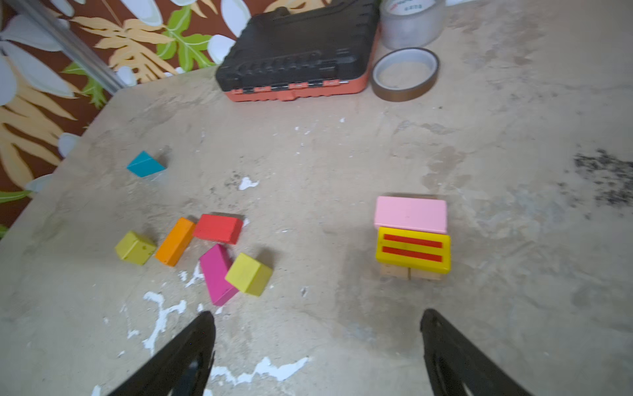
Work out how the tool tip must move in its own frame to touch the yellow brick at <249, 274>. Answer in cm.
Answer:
6.5 left, then 7.8 down, then 10.6 forward
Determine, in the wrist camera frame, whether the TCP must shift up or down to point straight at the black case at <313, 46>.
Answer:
up
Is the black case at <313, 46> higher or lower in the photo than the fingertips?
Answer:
higher
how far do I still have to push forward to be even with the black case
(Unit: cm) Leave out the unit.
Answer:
33.2
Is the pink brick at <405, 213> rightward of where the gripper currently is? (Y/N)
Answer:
Y
